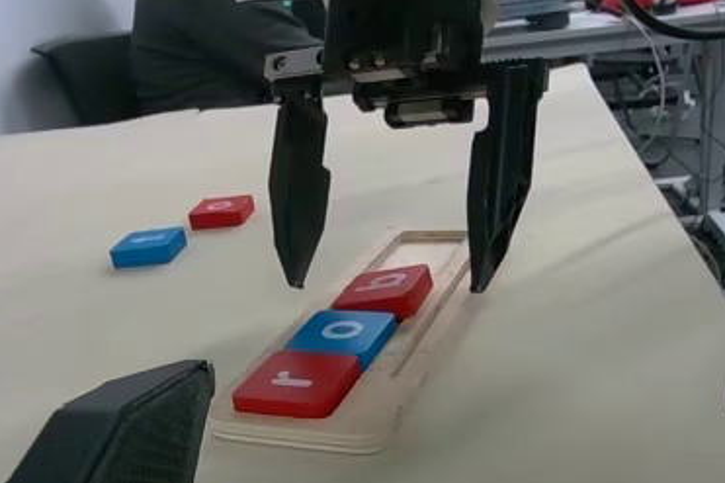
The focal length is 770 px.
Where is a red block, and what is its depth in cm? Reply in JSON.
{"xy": [298, 384], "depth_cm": 24.7}
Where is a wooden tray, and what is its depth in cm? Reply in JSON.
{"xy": [364, 423], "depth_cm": 23.0}
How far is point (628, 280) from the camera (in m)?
0.309
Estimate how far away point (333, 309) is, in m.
0.292
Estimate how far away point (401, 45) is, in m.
0.235
